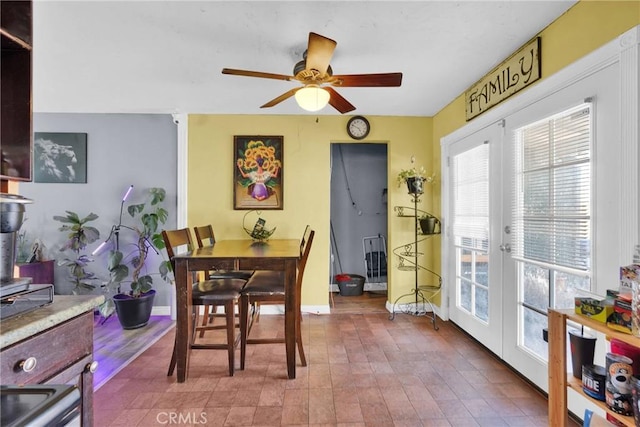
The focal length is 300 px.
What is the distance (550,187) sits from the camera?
189cm

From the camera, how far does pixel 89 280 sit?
137 inches

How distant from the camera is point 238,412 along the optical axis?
1817 millimetres

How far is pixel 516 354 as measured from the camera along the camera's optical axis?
87.0 inches

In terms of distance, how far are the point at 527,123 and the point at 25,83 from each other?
8.79 ft

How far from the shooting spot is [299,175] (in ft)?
11.7

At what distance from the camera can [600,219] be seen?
1.56 meters

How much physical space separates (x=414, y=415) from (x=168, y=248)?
1871 millimetres

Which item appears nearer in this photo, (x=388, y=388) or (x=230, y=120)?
(x=388, y=388)

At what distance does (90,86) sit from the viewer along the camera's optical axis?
279 centimetres

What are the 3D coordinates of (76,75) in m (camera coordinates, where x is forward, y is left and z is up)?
(2.57, 2.06, 1.17)

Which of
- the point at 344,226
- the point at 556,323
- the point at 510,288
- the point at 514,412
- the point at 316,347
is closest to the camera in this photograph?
the point at 556,323

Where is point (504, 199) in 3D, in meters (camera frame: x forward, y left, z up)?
(2.33, -1.41, 0.11)

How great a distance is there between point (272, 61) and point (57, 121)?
9.39ft

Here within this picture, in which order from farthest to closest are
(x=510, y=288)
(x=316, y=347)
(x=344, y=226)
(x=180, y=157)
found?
(x=344, y=226) > (x=180, y=157) > (x=316, y=347) > (x=510, y=288)

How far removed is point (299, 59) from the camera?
7.55 feet

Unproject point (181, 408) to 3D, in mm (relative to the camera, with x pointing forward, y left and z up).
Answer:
(1859, 847, -1192)

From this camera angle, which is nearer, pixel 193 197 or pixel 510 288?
pixel 510 288

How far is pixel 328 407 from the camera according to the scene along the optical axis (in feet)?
6.10

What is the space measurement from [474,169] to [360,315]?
200 cm

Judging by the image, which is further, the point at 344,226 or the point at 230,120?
the point at 344,226

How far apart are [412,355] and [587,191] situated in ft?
5.62

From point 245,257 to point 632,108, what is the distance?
7.16 feet
